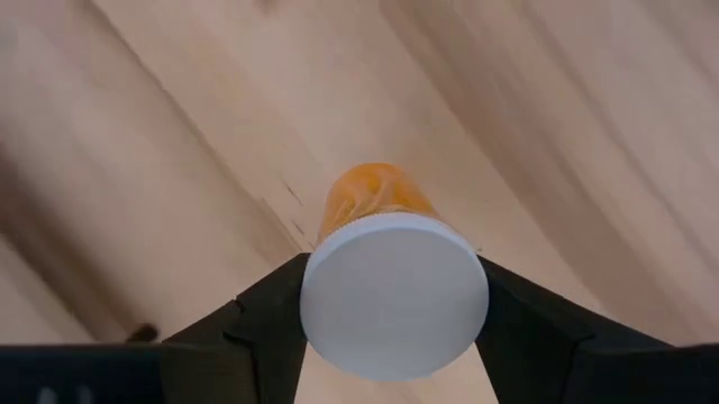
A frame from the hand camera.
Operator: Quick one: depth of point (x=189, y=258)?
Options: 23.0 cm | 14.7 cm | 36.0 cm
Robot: 23.0 cm
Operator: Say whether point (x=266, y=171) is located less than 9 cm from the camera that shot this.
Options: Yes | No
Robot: No
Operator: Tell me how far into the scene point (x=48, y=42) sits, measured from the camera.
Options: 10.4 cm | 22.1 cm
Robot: 22.1 cm
